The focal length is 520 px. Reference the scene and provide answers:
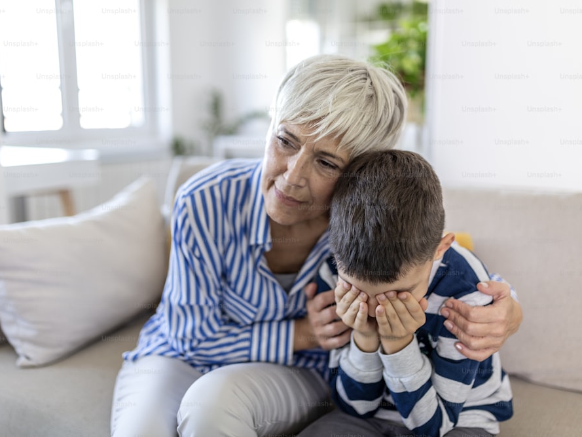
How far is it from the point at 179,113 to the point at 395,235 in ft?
11.6

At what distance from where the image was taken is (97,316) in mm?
1394

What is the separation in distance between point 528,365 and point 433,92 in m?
1.18

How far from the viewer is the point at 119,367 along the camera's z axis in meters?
1.33

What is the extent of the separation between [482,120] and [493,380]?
3.89ft

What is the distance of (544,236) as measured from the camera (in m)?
1.31

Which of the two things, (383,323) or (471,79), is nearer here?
(383,323)

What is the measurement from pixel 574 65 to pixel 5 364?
1.88 meters

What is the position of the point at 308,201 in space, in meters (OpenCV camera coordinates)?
(0.04, -0.04, 1.09)

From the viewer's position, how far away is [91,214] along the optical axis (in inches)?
59.6

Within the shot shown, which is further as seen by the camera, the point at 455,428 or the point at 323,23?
the point at 323,23

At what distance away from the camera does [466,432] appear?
1.00 meters

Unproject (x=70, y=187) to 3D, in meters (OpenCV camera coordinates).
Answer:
(-0.99, -0.14, 2.35)

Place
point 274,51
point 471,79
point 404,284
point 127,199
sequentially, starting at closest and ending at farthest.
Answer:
point 404,284 → point 127,199 → point 471,79 → point 274,51

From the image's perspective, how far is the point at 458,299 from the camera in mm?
1012

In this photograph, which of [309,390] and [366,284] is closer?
[366,284]

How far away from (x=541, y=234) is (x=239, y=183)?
76 cm

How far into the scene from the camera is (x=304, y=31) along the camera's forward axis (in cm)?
468

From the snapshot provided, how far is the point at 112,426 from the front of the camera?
1.07m

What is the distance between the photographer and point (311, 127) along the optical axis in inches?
40.1

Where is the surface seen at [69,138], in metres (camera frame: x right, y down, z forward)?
(-1.50, -0.54, 3.52)

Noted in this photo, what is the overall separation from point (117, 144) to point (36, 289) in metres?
2.64

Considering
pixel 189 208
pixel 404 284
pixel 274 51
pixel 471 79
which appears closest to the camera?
pixel 404 284
